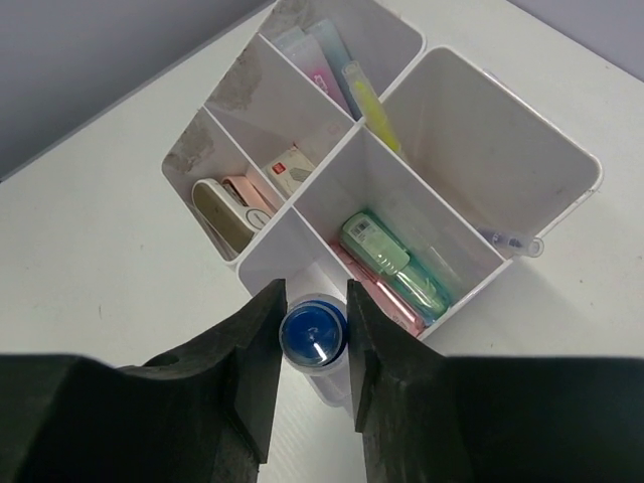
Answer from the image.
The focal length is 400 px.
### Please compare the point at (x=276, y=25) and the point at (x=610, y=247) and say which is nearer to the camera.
the point at (x=276, y=25)

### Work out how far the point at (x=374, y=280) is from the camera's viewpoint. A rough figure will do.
27 cm

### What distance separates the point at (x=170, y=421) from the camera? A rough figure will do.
5 cm

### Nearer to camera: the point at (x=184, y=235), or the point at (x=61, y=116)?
the point at (x=184, y=235)

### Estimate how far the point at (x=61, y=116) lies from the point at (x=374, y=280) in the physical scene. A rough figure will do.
36 cm

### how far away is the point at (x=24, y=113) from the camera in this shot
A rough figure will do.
37 cm

